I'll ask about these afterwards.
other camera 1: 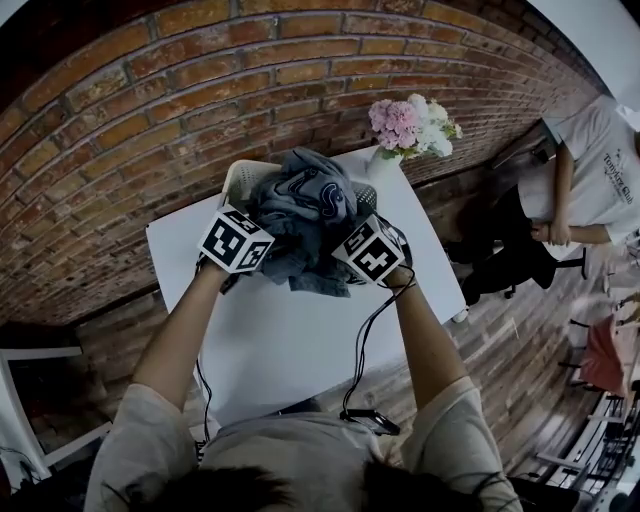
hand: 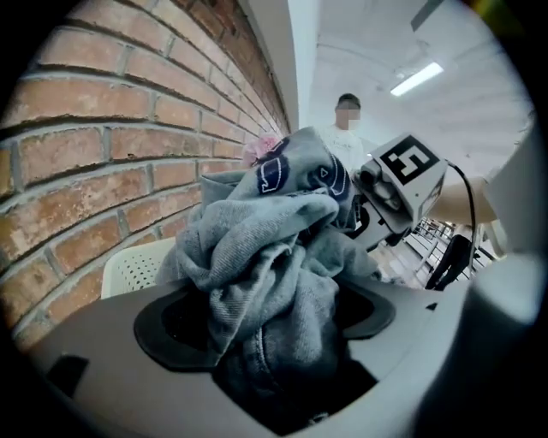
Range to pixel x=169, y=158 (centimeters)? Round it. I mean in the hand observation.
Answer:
19
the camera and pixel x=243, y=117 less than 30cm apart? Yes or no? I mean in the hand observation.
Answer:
no
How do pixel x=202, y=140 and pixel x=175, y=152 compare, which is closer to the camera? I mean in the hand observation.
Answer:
pixel x=175, y=152
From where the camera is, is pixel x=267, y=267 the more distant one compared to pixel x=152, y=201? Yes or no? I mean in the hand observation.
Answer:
no
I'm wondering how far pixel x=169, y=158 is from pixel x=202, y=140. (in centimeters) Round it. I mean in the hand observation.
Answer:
10
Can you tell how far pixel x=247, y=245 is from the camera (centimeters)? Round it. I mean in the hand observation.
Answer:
8
